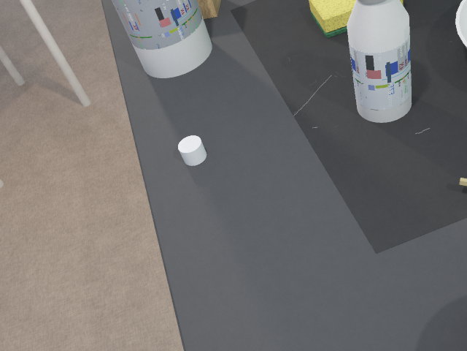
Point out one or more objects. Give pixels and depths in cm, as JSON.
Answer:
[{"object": "cap", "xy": [192, 151], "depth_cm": 48.8}]

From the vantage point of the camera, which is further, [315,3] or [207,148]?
[315,3]

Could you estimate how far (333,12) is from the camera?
566 millimetres

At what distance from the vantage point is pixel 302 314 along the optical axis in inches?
14.53

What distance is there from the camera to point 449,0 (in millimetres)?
570

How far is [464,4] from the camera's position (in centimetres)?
49.1

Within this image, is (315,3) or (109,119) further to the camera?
(109,119)

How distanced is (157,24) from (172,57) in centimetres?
4.3

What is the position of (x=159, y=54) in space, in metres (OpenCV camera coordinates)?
(-0.083, -0.135, 0.589)

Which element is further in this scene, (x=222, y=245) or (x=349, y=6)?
(x=349, y=6)

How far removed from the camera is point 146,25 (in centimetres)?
56.4

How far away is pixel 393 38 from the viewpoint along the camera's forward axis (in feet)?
1.349

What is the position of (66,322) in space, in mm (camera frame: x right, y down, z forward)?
(-368, 324, 1164)

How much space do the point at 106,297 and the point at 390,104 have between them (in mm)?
902

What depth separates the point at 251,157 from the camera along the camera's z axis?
488 mm

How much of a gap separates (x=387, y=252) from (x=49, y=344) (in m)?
0.960

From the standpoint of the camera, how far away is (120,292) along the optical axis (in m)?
1.180

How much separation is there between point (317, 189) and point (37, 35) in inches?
79.99
